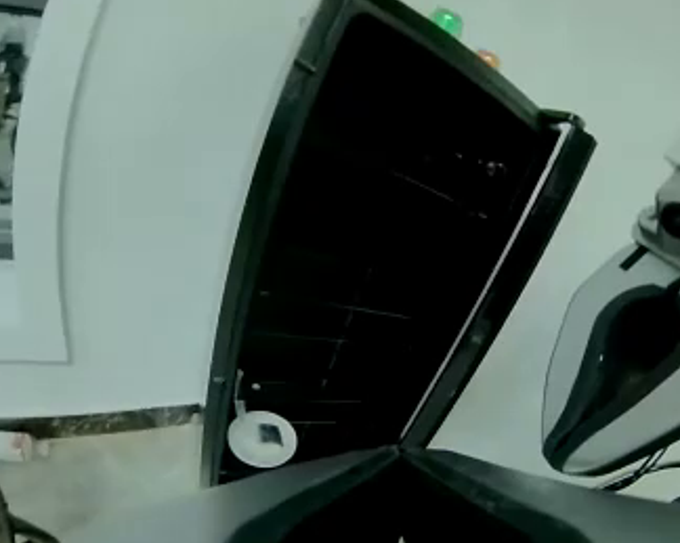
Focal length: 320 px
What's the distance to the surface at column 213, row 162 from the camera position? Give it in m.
0.594 m
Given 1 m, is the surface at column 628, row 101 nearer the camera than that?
Yes
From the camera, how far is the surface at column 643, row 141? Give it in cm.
49.2 cm
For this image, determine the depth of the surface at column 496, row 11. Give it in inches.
25.5 in
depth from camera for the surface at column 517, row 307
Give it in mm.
719 mm
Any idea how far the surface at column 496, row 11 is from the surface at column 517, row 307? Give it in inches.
31.0 in
